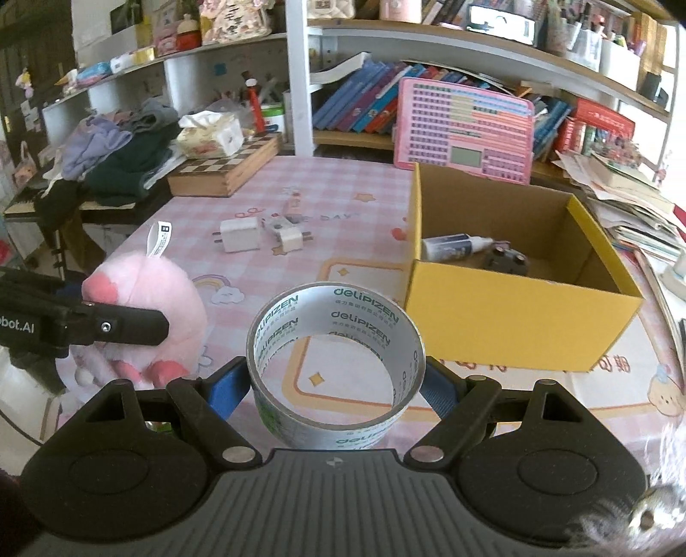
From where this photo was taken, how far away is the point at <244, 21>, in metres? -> Looks like 0.505 m.
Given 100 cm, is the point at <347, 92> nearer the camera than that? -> yep
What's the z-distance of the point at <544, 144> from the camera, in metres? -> Close to 0.606 m.
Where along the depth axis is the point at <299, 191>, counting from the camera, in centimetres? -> The camera is 56.8 cm from the point at <299, 191>.
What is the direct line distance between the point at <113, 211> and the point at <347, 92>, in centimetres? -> The distance is about 60.1 cm.
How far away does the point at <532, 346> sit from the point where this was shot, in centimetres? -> Maybe 25.9 cm.
